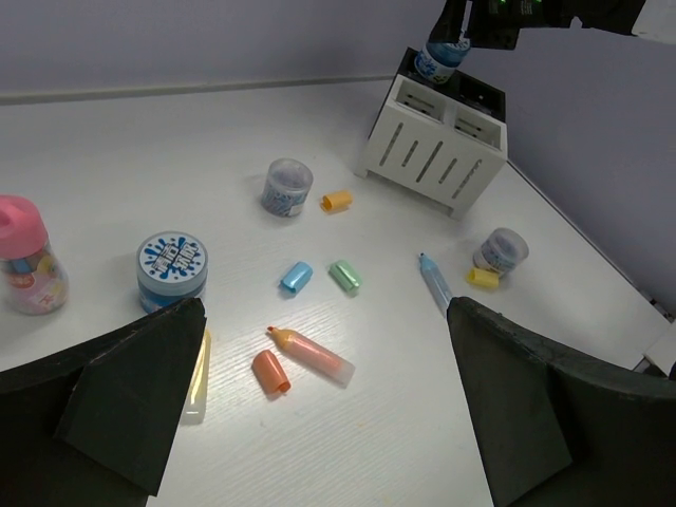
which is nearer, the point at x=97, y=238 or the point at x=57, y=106 the point at x=97, y=238
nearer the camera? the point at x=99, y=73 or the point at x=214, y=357 the point at x=214, y=357
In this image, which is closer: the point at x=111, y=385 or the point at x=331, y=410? the point at x=111, y=385
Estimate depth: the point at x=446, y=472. around 41.2 cm
